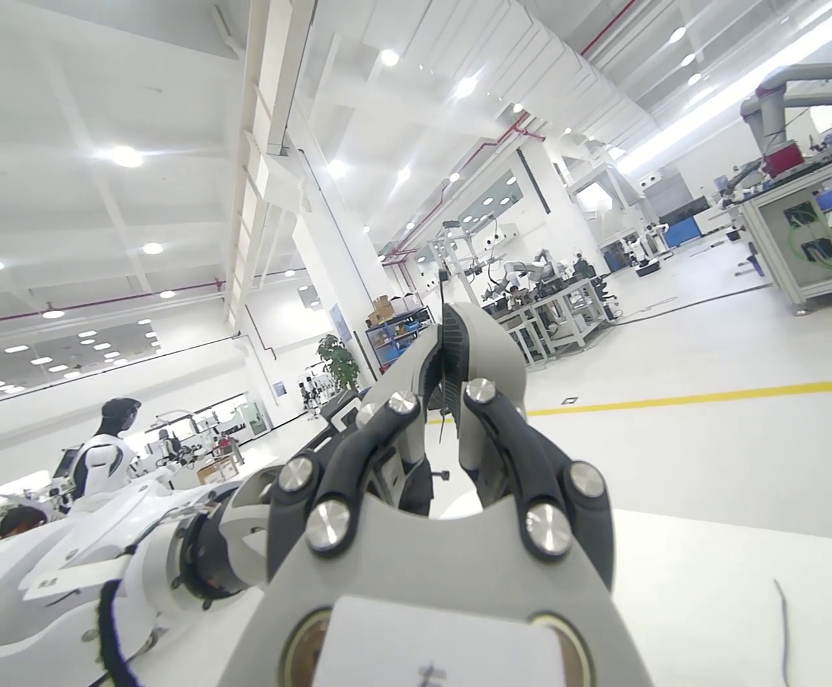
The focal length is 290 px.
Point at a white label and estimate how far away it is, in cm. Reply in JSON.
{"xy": [377, 643], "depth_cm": 4.3}
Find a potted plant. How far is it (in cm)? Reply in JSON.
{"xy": [342, 365], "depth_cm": 473.2}
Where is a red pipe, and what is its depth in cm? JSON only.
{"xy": [619, 17], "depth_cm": 409.8}
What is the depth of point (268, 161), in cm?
323.6
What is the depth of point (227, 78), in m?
2.93
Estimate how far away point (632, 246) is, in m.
5.83
